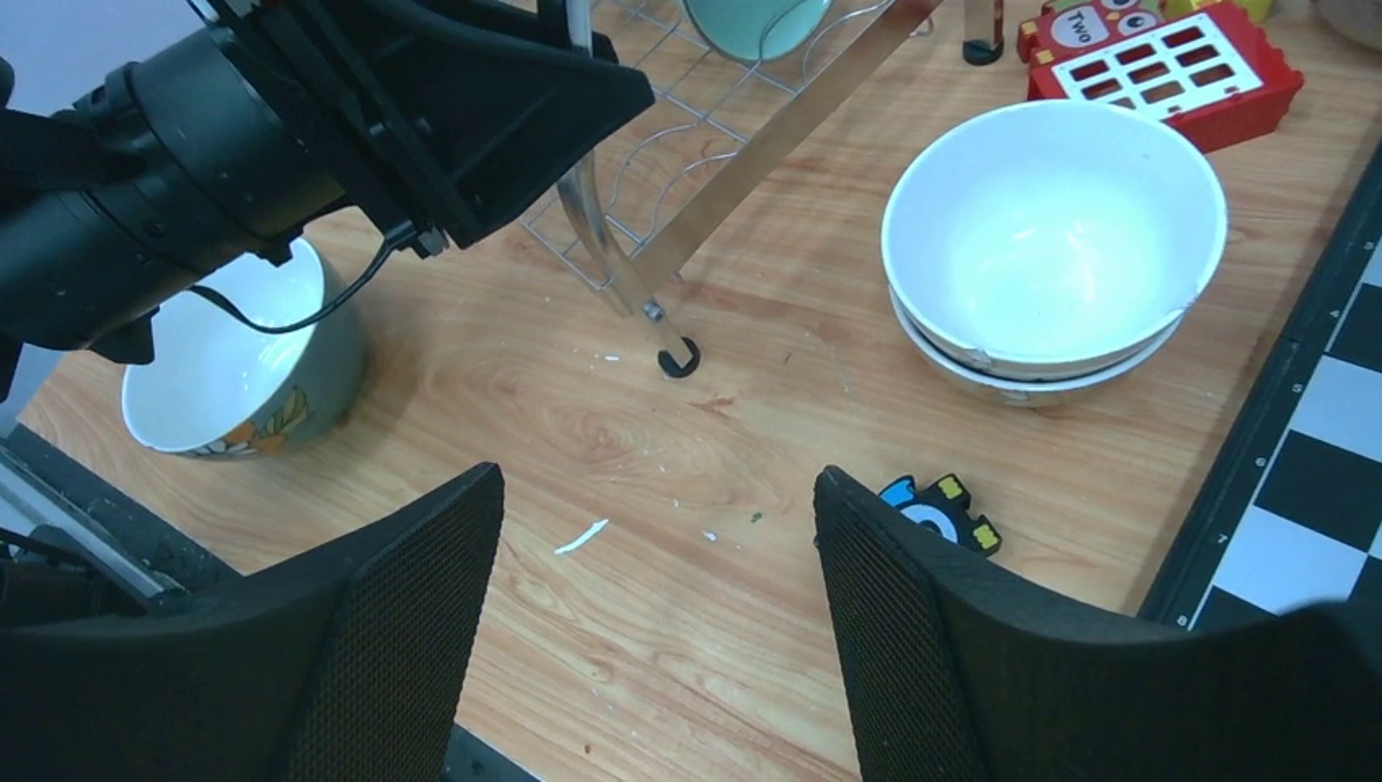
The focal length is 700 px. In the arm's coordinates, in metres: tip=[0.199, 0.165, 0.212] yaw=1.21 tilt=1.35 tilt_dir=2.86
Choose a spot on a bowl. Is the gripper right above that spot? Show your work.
Bowl: at (1058, 210)
Going straight down, the gripper lands at: (816, 621)
Offset right in the picture ≈ 0.126 m
Offset up in the picture ≈ 0.148 m
Picture right, in the arm's axes = (cos(yaw), sin(yaw)) = (cos(1.21), sin(1.21)) = (0.353, 0.936)
Picture up, in the arm's axes = (-sin(yaw), cos(yaw)) = (-0.936, 0.353)
Move = offset right × picture right + offset up × picture up = 0.126 × (0.353, 0.936) + 0.148 × (-0.936, 0.353) = (-0.094, 0.170) m
Target = tip + move = (0.199, 0.165) + (-0.094, 0.170) = (0.105, 0.335) m
Length of the move = √((-0.094)² + 0.170²) = 0.194 m
Lined up (within 0.02 m)? 0.194 ≥ 0.02, so no
